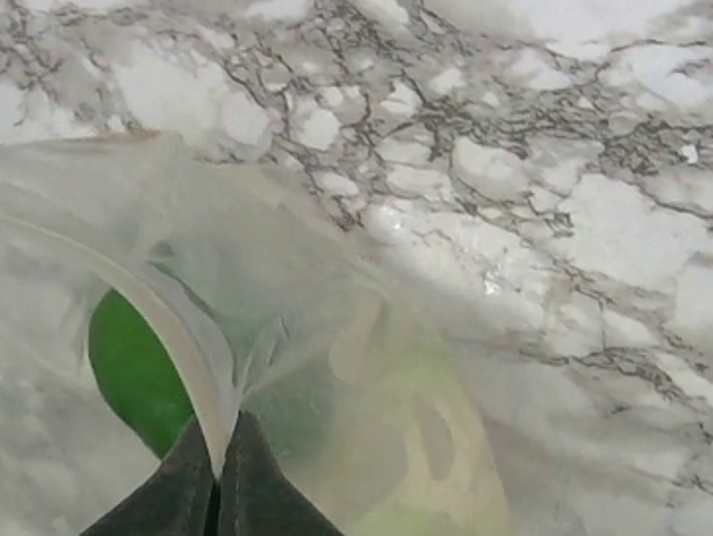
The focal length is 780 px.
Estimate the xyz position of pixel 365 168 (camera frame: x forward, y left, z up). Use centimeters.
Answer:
(39.8, -0.3, 4.9)

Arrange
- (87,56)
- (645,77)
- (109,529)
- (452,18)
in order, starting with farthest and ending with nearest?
(87,56) > (452,18) > (645,77) > (109,529)

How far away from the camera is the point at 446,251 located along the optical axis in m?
0.380

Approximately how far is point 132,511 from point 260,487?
0.018m

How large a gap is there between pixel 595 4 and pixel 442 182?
102 mm

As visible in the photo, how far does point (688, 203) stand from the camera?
34.8 centimetres

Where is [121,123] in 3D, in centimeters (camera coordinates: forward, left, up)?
(45.2, 14.0, 8.6)

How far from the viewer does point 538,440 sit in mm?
357

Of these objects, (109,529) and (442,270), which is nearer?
(109,529)

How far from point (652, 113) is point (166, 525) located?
1.061 ft

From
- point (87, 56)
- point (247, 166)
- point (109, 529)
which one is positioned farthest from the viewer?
point (87, 56)

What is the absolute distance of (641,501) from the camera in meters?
0.340

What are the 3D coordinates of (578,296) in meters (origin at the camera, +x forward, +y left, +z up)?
(0.358, -0.097, -0.013)

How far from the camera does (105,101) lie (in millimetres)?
458

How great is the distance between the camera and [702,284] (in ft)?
1.124

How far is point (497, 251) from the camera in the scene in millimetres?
372

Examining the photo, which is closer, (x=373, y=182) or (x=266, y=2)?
(x=373, y=182)

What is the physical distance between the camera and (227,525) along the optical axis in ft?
0.286

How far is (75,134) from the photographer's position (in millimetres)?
463

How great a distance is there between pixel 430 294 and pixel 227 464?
0.904 feet

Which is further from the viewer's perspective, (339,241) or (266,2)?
(266,2)

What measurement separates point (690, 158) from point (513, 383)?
121mm
